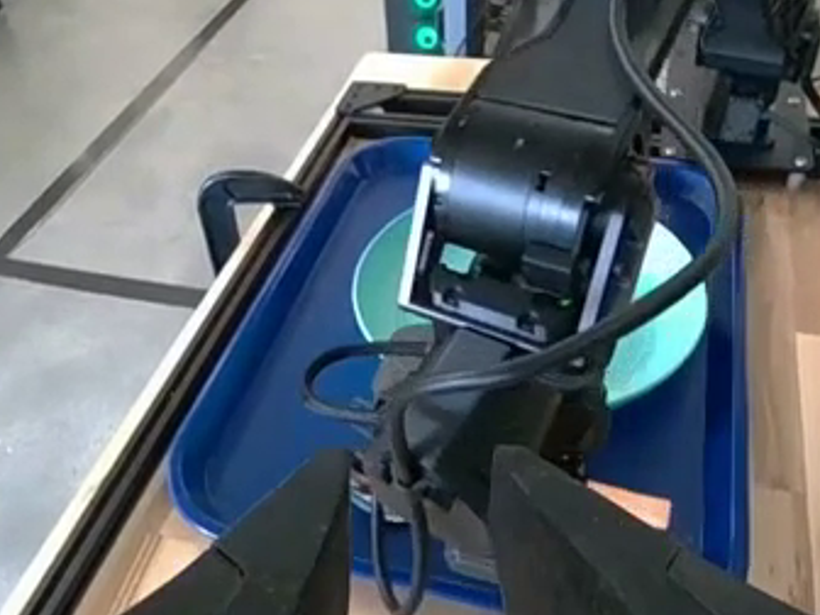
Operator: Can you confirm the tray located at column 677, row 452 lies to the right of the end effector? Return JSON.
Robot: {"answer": true}
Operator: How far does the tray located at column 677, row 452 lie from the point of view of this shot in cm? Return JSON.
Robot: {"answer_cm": 50.8}
